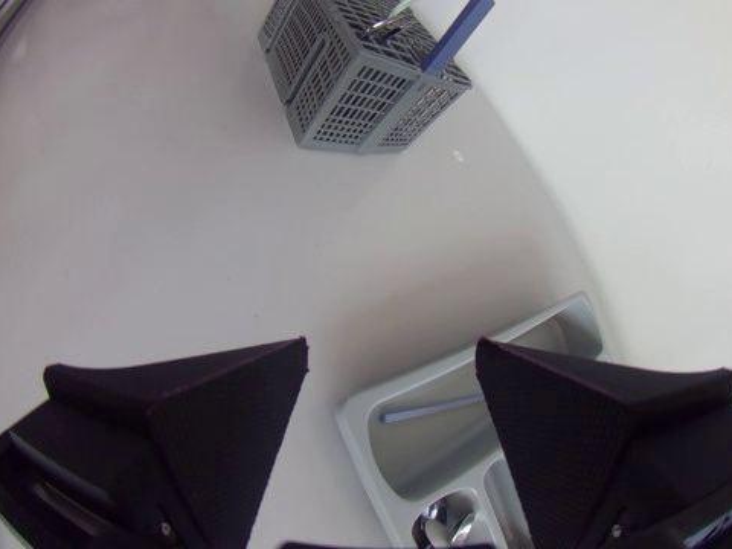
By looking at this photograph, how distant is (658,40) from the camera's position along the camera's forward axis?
1.156 ft

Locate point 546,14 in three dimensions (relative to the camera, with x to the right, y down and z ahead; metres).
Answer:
(0.375, -0.557, 0.511)

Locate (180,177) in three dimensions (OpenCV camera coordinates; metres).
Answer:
(-0.145, -0.072, 0.234)

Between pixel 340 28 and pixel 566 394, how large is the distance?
280mm

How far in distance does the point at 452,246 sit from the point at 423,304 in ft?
0.304

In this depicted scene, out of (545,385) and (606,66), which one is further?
(606,66)

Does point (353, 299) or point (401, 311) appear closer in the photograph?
point (353, 299)

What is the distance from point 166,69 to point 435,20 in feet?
2.532

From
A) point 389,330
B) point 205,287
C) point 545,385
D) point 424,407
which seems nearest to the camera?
point 545,385

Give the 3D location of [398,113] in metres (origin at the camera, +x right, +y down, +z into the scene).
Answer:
(0.029, -0.151, 0.301)

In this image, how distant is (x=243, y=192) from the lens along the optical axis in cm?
25.9

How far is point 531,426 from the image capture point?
7.1 cm

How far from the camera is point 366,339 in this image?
0.869 feet

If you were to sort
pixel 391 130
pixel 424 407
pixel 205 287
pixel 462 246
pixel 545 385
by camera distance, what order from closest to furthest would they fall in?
pixel 545 385 → pixel 205 287 → pixel 424 407 → pixel 391 130 → pixel 462 246

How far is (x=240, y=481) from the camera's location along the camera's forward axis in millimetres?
70

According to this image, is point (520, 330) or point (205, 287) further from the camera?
point (520, 330)

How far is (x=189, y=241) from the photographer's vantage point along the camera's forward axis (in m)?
0.221

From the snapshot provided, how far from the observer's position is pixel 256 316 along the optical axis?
0.227m

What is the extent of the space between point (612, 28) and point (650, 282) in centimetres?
51.3

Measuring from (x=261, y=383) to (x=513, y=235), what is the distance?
0.449m

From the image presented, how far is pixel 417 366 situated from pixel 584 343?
0.256m

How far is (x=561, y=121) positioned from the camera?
1.864 ft

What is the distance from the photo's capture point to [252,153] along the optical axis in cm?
27.9
